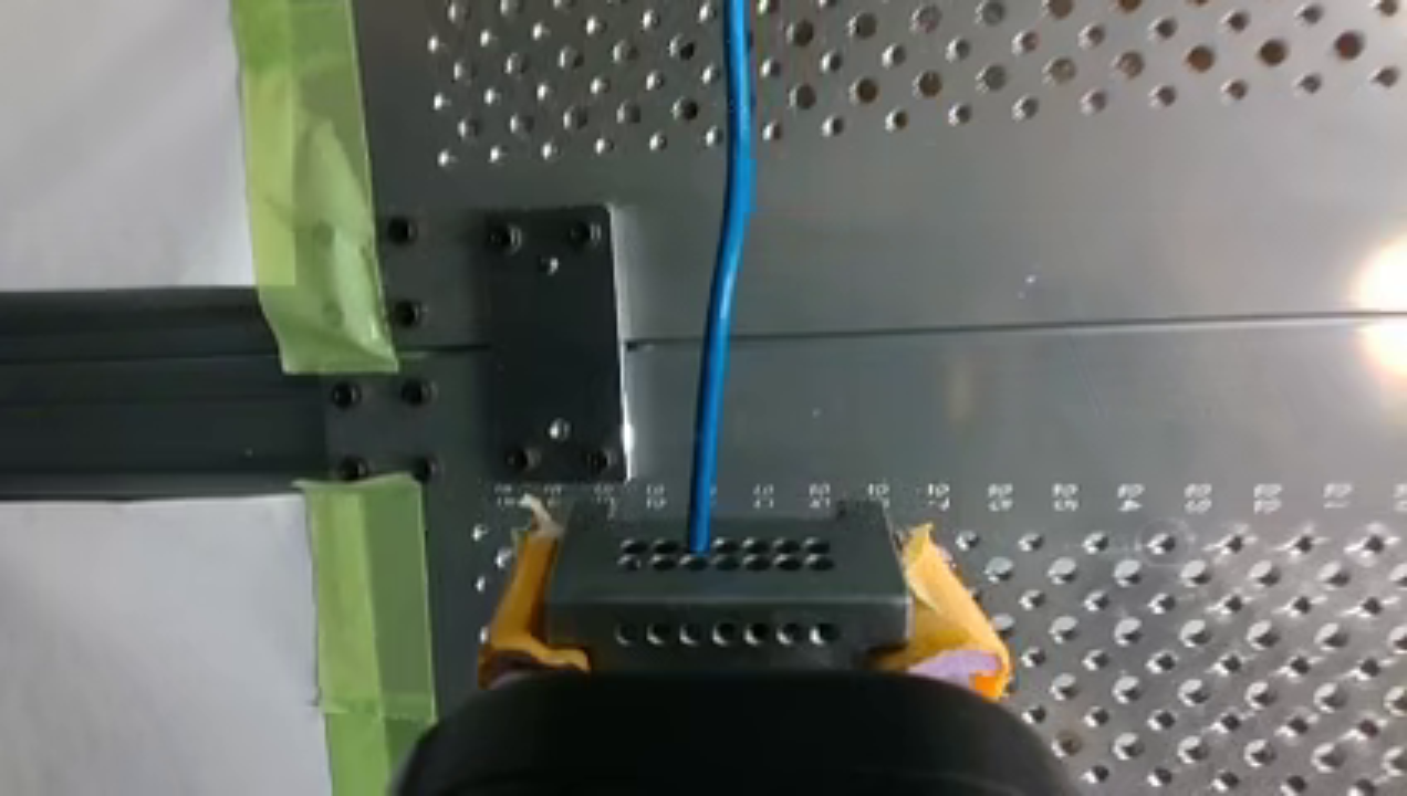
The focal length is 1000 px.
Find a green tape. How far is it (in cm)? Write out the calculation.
Pixel: (296, 34)
Edges: (249, 193), (371, 178)
Apparent size = √((371 − 249)² + (193 − 178)²) = 123 px
Actual size ≈ 4.9 cm
Depth = focal length × actual size / apparent size = 1000 × 4.9 / 123 = 39.8 cm
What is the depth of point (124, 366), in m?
0.418
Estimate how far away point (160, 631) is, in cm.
42.5
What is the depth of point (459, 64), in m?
0.357
